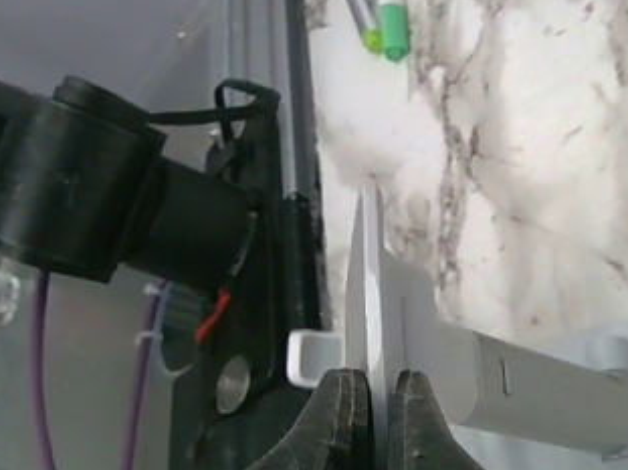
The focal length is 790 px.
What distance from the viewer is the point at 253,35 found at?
0.561m

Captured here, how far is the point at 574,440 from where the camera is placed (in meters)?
0.184

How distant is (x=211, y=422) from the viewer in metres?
0.418

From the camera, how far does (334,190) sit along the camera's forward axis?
1.340 feet

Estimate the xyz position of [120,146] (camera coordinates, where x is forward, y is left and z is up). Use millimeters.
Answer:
(383, 88, 40)

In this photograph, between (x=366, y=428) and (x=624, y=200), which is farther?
(x=624, y=200)

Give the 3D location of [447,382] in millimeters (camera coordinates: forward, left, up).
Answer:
(155, -27, -30)

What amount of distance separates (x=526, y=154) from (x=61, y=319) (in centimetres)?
51.7

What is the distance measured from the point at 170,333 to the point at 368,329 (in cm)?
38.0

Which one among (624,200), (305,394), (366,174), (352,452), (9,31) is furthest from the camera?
(9,31)

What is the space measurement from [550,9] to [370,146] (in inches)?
4.46

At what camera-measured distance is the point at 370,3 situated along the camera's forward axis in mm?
443

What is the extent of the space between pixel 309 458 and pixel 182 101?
1.860 ft

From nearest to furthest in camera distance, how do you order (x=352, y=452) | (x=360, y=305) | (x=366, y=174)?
(x=352, y=452) → (x=360, y=305) → (x=366, y=174)

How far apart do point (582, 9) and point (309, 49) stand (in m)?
0.222

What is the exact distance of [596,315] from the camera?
0.807ft

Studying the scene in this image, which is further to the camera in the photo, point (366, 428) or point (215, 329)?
point (215, 329)

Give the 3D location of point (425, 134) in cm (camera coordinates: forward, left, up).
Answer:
(36.0, -5.1, 4.6)

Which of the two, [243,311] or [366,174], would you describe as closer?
[366,174]

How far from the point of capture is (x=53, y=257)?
37.5cm

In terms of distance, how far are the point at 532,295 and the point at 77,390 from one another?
1.442 feet

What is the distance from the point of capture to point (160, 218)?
16.16 inches

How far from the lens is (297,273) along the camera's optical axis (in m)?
0.394
